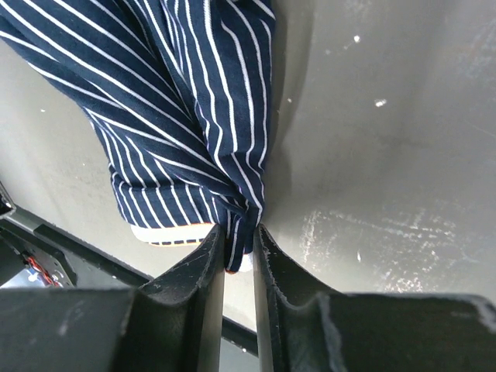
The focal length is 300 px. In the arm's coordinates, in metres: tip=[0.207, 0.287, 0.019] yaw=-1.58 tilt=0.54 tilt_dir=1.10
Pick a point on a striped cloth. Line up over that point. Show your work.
Striped cloth: pixel (167, 77)
Spot straight below the gripper: (250, 217)
Error right in the picture ≈ -0.029 m
Error up in the picture ≈ 0.071 m
Picture right, in the arm's axes = (cos(yaw), sin(yaw)) = (cos(-1.58), sin(-1.58)) = (-0.009, -1.000)
Picture up, in the arm's axes = (-sin(yaw), cos(yaw)) = (1.000, -0.009)
Move = error right × picture right + error up × picture up = -0.029 × (-0.009, -1.000) + 0.071 × (1.000, -0.009) = (0.071, 0.028) m
Goal = tip + move = (0.207, 0.287) + (0.071, 0.028) = (0.278, 0.315) m
Length of the move = √(0.071² + 0.028²) = 0.076 m
Lined up already (within 0.02 m)? 0.076 ≥ 0.02, so no
